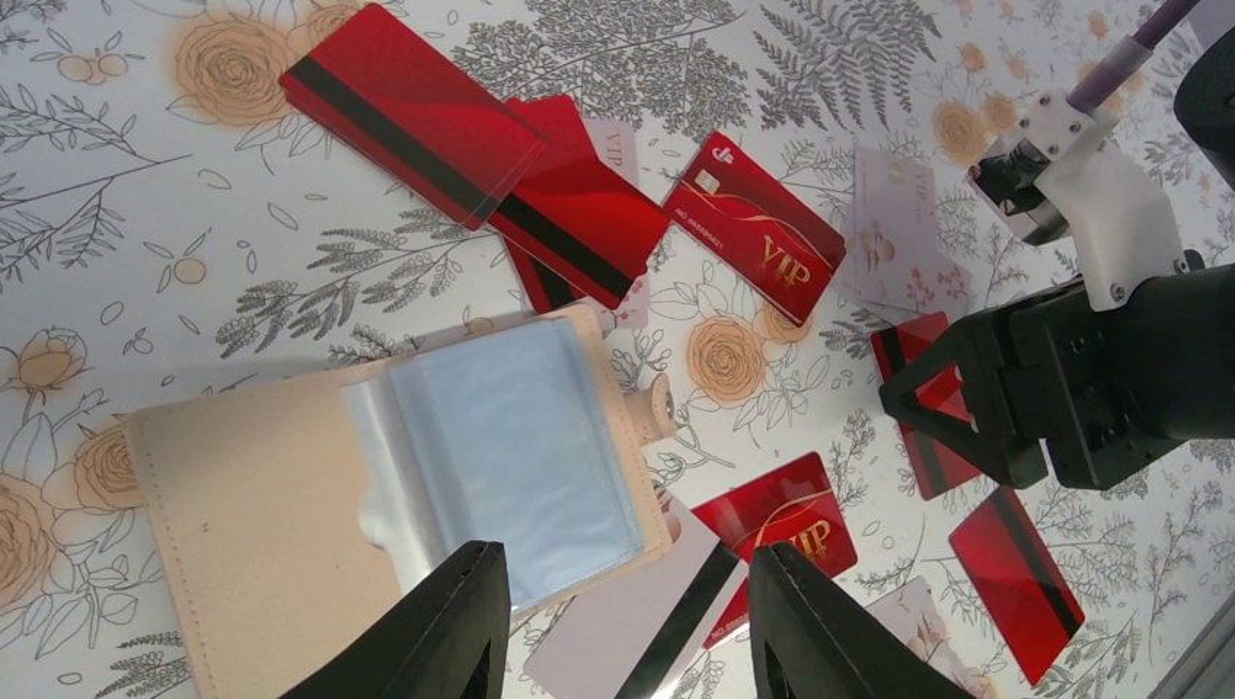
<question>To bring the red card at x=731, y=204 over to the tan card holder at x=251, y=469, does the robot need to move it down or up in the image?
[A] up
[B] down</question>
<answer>[B] down</answer>
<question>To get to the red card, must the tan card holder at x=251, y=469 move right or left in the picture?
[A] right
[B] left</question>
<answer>[A] right</answer>
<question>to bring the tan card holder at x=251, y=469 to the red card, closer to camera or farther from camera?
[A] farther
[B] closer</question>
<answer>[A] farther</answer>
